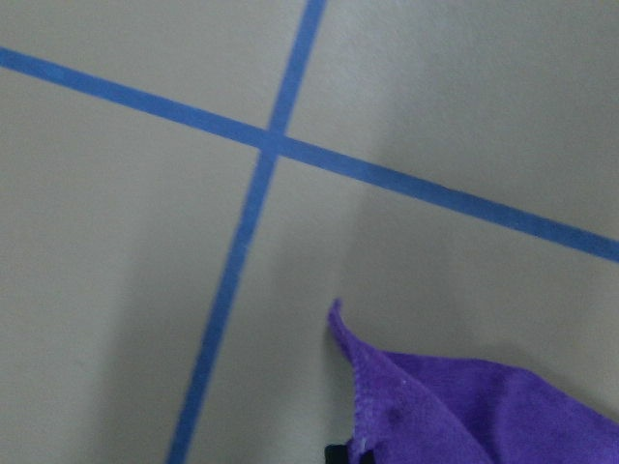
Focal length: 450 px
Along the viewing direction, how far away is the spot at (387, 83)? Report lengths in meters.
approximately 0.224 m

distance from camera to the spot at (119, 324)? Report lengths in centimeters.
approximately 23.1 cm

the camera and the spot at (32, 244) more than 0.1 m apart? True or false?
true

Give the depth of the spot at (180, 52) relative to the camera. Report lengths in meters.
approximately 0.230 m

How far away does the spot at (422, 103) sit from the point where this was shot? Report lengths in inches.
approximately 8.8 in

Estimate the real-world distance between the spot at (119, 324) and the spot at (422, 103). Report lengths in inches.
approximately 7.5 in

